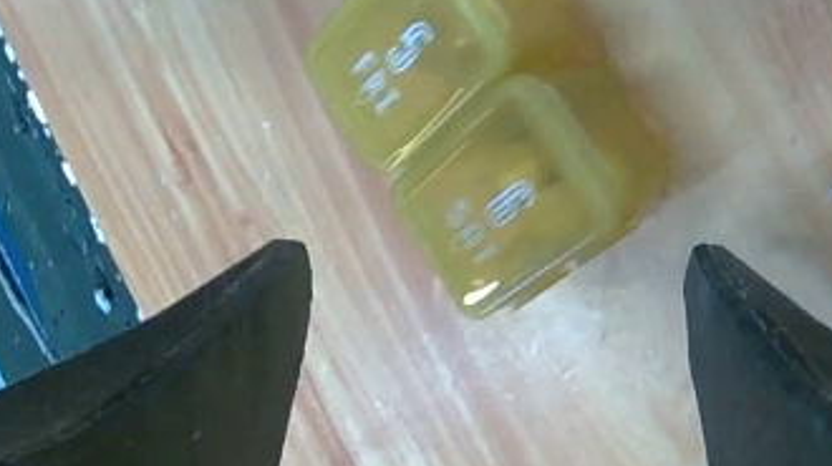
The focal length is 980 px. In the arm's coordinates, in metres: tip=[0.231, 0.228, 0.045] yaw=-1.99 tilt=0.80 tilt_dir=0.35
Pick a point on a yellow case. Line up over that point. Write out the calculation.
Yellow case: pixel (482, 122)
Spot straight below the gripper: (520, 256)
Gap right in the image ≈ -0.009 m
Gap up in the image ≈ 0.019 m
Image right, in the arm's axes = (cos(yaw), sin(yaw)) = (cos(-1.99), sin(-1.99)) = (-0.407, -0.913)
Image up, in the arm's axes = (-sin(yaw), cos(yaw)) = (0.913, -0.407)
Move = gap right × image right + gap up × image up = -0.009 × (-0.407, -0.913) + 0.019 × (0.913, -0.407) = (0.021, 0.000) m
New position = tip + move = (0.231, 0.228) + (0.021, 0.000) = (0.252, 0.228) m
Distance to move = √(0.021² + 0.000²) = 0.021 m
Already lined up (within 0.02 m)? 0.021 ≥ 0.02, so no
